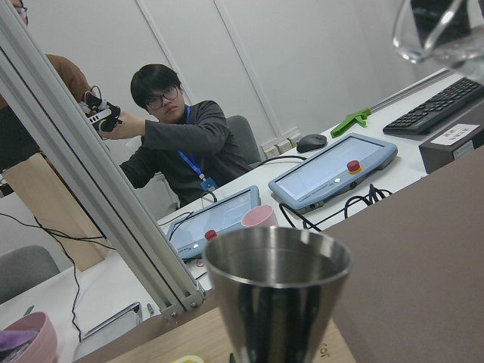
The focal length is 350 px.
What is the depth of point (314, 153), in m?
1.104
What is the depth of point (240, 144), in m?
1.594
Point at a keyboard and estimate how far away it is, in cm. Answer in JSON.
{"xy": [431, 113], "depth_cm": 90.1}
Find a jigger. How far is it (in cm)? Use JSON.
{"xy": [276, 314], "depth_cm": 14.5}
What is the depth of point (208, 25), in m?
2.167
